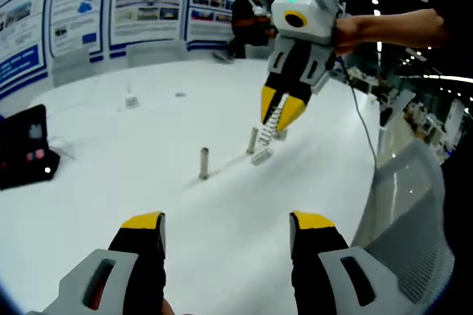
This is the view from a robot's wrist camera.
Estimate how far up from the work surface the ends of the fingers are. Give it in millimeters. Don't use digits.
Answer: one hundred four millimetres
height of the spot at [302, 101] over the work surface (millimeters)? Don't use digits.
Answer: one hundred fifty-five millimetres
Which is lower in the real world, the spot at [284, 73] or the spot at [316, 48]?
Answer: the spot at [284, 73]
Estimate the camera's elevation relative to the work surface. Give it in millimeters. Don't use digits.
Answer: two hundred fifteen millimetres
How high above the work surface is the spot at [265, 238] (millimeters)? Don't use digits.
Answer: zero millimetres
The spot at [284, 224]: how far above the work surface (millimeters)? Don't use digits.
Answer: zero millimetres
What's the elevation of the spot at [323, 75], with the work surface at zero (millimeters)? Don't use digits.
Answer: one hundred ninety-one millimetres
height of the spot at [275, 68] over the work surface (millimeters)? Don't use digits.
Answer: one hundred seventy-nine millimetres
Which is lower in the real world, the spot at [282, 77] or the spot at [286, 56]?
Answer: the spot at [282, 77]
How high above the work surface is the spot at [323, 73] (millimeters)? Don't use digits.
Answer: one hundred ninety-three millimetres
